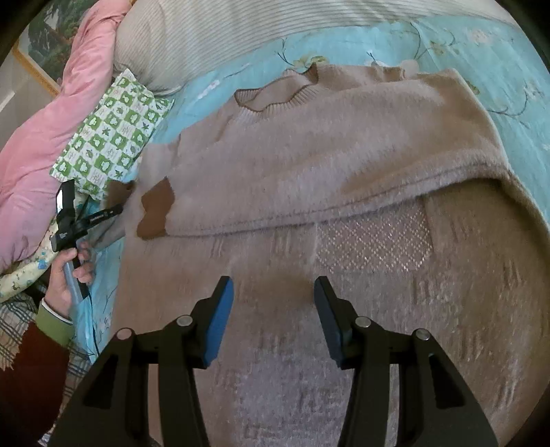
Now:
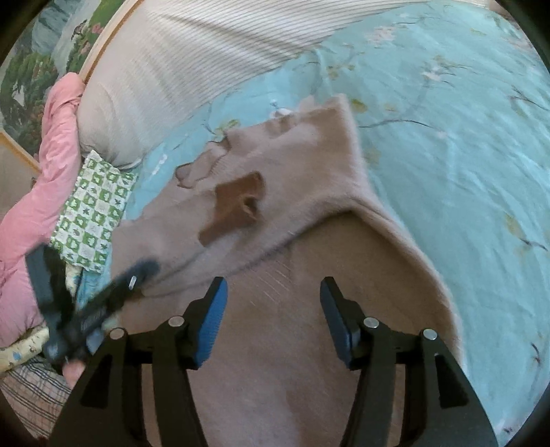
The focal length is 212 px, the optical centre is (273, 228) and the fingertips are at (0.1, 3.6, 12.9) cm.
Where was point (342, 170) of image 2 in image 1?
[484, 138]
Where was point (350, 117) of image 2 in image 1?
[472, 93]
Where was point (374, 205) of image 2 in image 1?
[520, 182]
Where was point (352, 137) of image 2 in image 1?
[484, 111]
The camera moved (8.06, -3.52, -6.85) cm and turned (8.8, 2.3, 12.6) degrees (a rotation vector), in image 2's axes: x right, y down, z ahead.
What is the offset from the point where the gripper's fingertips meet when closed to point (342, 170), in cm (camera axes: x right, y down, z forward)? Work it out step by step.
Same point in image 1: (484, 138)
Lens distortion: too large to triangulate
Depth by eye ≈ 17.1 cm
Right of the camera ≈ 5.9 cm
Down from the camera ≈ -5.0 cm
Offset = (right, down, depth) - fingertips = (5.9, -5.0, 17.1) - (0.1, 3.6, 12.9) = (5.8, -8.6, 4.2) cm
Would closing now pinch that exact spot? no
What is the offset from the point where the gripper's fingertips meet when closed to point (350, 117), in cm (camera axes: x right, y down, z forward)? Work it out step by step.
Same point in image 1: (472, 93)
Lens distortion: too large to triangulate
Depth by eye ≈ 20.2 cm
Right of the camera ≈ 8.5 cm
Down from the camera ≈ -12.3 cm
Offset = (right, down, depth) - fingertips = (8.5, -12.3, 20.2) - (0.1, 3.6, 12.9) = (8.4, -15.9, 7.3) cm
Would closing now pinch that exact spot? no
